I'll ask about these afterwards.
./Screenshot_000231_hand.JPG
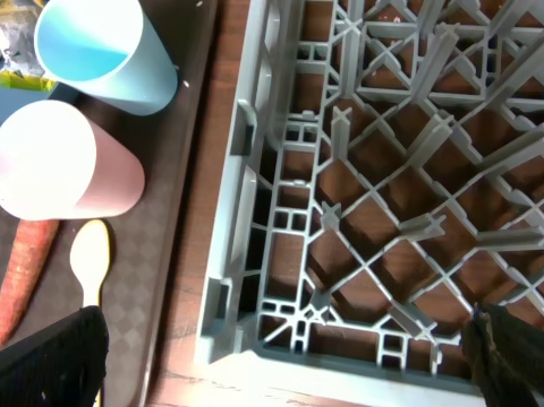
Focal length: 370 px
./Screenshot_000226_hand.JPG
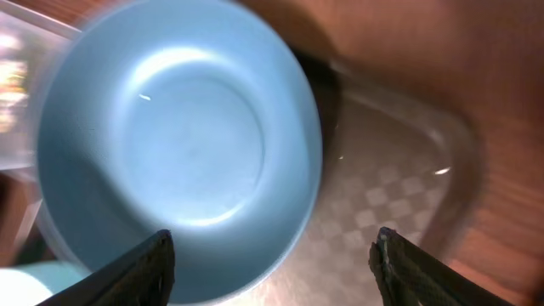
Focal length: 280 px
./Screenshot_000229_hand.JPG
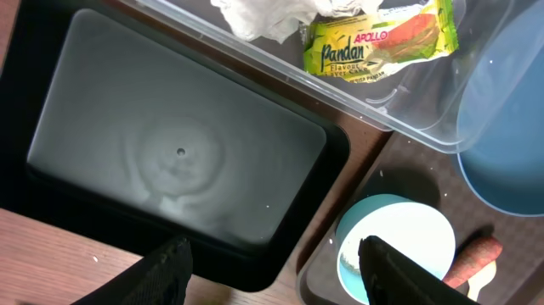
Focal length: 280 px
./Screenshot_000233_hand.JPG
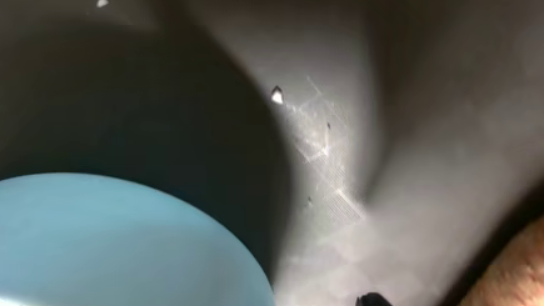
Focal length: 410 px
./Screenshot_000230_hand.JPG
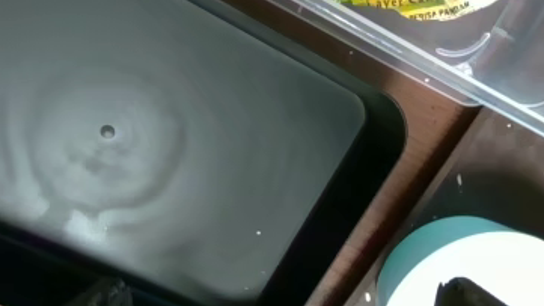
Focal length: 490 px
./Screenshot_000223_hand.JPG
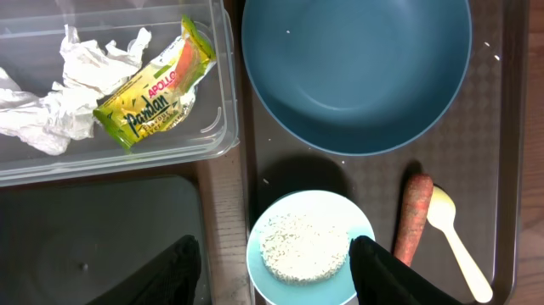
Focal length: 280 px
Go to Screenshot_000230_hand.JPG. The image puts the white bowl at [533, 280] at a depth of 28.8 cm.
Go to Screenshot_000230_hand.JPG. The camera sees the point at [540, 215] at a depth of 30.9 cm.
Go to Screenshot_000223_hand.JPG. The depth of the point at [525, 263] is 32.6 cm.
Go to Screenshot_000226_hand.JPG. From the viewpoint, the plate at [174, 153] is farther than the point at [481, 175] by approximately 3.8 cm.
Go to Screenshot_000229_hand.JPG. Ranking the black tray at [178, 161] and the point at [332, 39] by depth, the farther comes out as the black tray at [178, 161].
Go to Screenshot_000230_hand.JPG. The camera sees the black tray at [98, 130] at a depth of 26.9 cm.
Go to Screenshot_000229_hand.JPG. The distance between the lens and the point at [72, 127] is 25.3 cm.
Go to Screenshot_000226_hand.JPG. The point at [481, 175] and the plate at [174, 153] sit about 22.3 cm from each other.
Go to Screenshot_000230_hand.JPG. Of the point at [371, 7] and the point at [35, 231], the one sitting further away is the point at [35, 231].
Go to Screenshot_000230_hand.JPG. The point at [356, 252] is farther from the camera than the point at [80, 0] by 6.0 cm.
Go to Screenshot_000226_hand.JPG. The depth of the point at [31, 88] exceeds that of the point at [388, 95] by 4.5 cm.
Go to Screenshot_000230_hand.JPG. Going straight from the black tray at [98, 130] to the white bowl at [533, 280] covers 26.5 cm.
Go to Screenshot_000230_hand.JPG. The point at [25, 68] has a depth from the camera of 25.6 cm.
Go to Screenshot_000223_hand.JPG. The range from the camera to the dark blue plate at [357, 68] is 28.2 cm.
